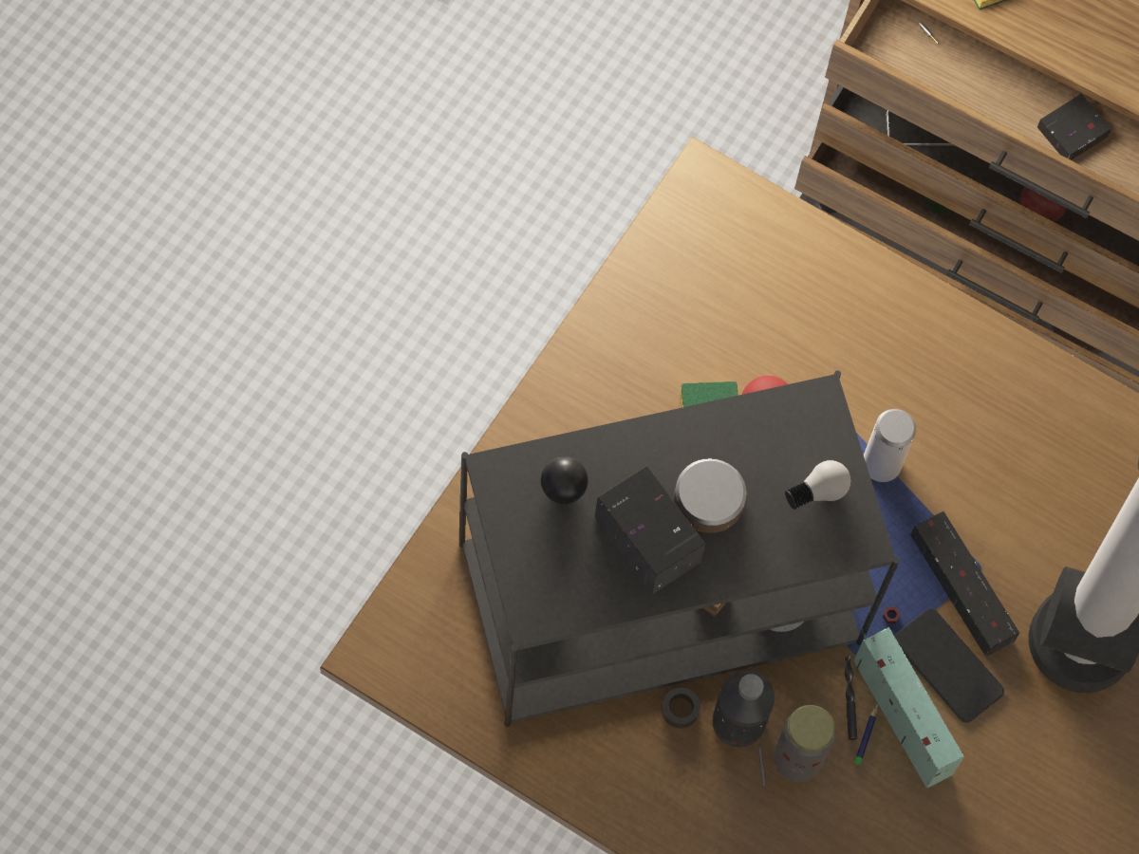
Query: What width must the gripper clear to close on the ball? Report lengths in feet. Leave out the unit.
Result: 0.2
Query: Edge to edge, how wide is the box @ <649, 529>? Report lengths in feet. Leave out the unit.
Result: 0.3
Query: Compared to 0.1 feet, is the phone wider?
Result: Yes.
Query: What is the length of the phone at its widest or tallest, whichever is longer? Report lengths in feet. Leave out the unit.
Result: 0.5
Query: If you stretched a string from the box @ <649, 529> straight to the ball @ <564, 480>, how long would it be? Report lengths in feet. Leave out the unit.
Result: 0.4
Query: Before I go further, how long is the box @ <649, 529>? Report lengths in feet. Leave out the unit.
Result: 0.4
